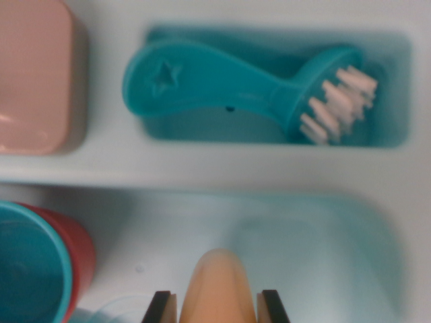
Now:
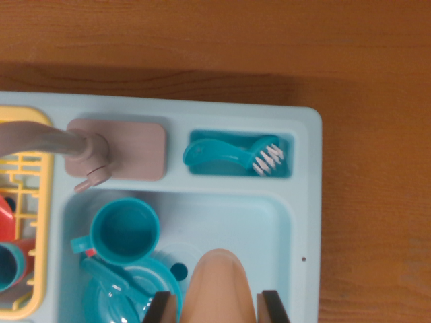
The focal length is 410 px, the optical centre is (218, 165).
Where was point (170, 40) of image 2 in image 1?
out of view
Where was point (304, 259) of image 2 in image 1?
out of view
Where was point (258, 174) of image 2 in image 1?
[314, 142]
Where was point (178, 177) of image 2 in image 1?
[114, 149]
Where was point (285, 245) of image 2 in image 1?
[377, 310]
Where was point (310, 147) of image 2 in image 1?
out of view
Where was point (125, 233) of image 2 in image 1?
[11, 281]
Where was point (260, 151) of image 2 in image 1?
[323, 82]
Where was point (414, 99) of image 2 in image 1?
out of view
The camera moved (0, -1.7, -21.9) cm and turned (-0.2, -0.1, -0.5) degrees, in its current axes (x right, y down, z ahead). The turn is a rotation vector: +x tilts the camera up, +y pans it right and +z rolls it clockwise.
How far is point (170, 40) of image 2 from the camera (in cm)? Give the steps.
Same point in image 1: out of view, so can't triangulate
Estimated depth ~ 46.3 cm
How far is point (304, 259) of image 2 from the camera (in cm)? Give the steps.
Same point in image 1: out of view, so can't triangulate
Estimated depth ~ 35.8 cm
